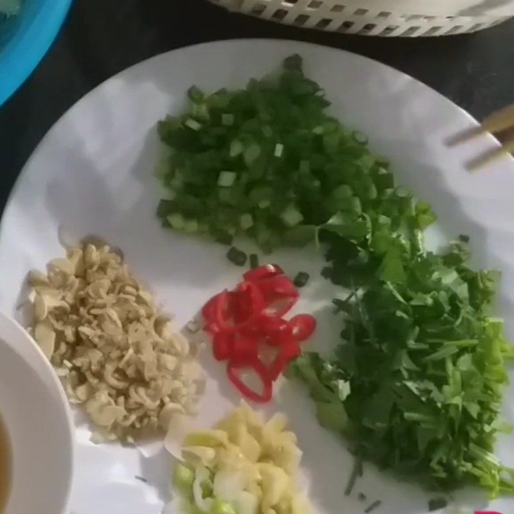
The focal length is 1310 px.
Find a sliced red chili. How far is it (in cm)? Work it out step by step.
Pixel: (245, 388)
Edges: (228, 363), (271, 395)
Size in the image = sqrt((271 - 228)^2 + (395 - 363)^2) = 54 px
Physical size: about 2.3 cm
Depth = focal length * physical size / size in the image = 1310 * 2.3 / 54 = 55.8 cm
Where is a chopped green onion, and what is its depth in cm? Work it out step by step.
Pixel: (353, 476)
Edges: (346, 495), (360, 459)
Size in the image = sqrt((360 - 346)^2 + (495 - 459)^2) = 39 px
Physical size: about 1.7 cm
Depth = focal length * physical size / size in the image = 1310 * 1.7 / 39 = 57.1 cm
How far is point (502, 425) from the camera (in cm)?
56.8
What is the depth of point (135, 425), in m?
0.548
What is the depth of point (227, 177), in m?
0.560
